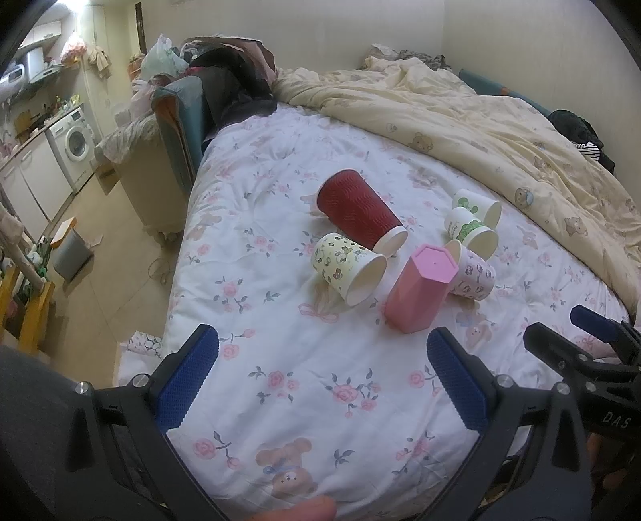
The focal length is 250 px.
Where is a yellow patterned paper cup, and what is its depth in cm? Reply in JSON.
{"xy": [348, 266], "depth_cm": 25.9}
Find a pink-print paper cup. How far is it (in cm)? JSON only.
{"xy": [475, 277], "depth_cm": 26.3}
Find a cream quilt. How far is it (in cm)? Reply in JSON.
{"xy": [497, 140], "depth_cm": 55.4}
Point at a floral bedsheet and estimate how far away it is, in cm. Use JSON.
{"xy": [315, 398], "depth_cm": 21.3}
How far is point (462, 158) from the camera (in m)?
0.480
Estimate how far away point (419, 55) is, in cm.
113.0
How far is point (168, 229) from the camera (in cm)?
89.6
